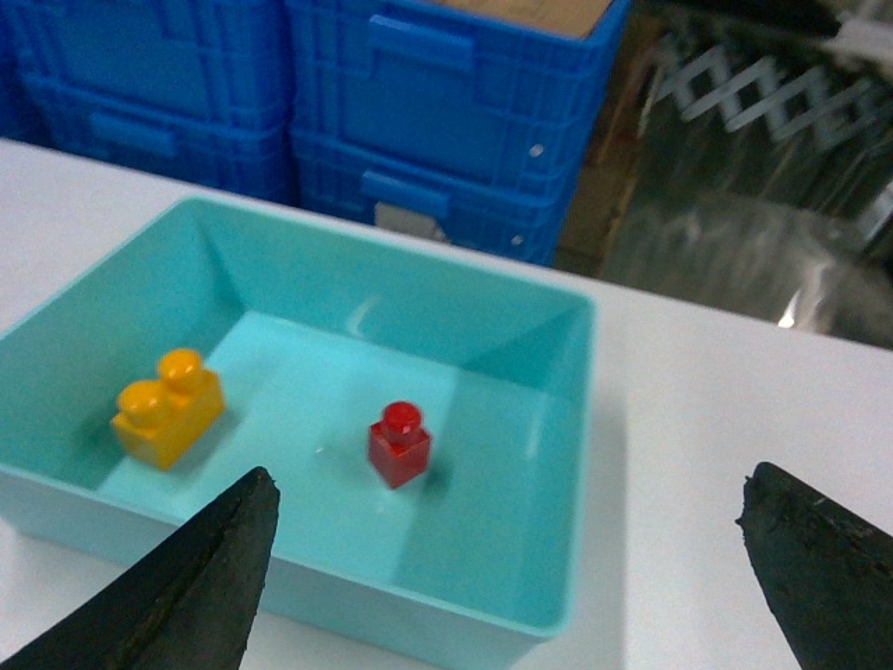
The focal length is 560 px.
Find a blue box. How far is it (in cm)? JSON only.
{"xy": [469, 97], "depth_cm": 55.0}
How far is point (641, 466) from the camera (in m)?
0.42
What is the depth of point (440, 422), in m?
0.42
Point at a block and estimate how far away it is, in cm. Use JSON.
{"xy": [165, 412], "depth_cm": 33.9}
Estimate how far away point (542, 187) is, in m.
0.59
